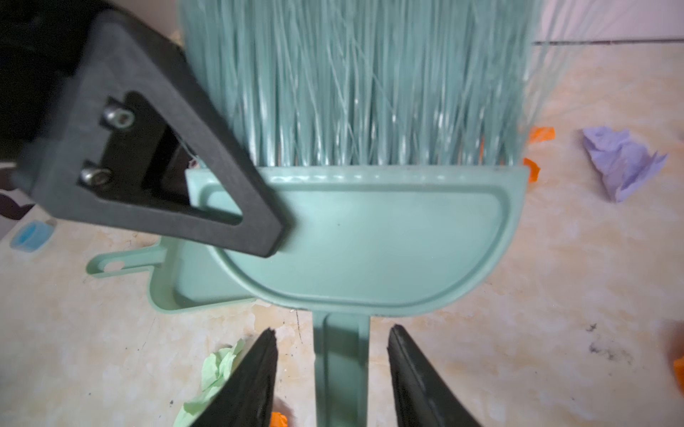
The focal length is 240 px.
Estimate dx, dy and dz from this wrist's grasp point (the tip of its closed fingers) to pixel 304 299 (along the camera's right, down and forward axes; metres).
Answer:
(-0.010, -0.016, -0.002)

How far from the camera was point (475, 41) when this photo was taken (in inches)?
2.49

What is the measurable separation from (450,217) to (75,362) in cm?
44.1

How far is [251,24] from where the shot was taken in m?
0.069

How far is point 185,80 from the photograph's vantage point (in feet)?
0.255

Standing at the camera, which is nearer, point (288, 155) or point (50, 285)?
point (288, 155)

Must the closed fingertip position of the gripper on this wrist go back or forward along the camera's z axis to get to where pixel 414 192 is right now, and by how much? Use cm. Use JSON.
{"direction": "back", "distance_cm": 1.9}

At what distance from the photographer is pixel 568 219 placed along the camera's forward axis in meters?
0.244

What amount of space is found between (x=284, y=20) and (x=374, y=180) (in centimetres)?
5.0

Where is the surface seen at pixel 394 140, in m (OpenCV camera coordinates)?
(0.019, -0.018, 0.073)

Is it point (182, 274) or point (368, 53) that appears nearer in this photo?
point (368, 53)

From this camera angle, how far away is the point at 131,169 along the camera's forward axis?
0.086m

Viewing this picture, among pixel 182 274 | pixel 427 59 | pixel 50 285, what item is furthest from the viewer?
pixel 50 285

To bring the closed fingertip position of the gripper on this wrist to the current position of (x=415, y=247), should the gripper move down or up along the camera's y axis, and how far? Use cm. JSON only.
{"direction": "up", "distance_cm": 3.7}

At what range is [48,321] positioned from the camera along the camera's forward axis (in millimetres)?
327

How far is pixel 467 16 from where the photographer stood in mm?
63

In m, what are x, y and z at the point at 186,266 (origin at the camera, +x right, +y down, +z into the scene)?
(-0.193, 0.080, 0.320)

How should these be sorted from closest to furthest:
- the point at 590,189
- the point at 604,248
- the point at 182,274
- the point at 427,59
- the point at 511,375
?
the point at 427,59 → the point at 511,375 → the point at 604,248 → the point at 590,189 → the point at 182,274

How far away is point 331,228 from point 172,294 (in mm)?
312

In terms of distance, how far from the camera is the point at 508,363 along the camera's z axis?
19.9cm

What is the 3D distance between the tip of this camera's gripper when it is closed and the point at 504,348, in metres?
0.197

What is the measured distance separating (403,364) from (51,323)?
0.483 m

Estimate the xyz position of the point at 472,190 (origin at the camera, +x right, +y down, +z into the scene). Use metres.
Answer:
(0.043, -0.003, 0.073)

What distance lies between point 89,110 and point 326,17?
0.076 m

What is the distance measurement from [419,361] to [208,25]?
114 mm

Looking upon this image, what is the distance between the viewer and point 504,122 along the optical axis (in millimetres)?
69

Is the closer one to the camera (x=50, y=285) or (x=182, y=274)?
(x=182, y=274)
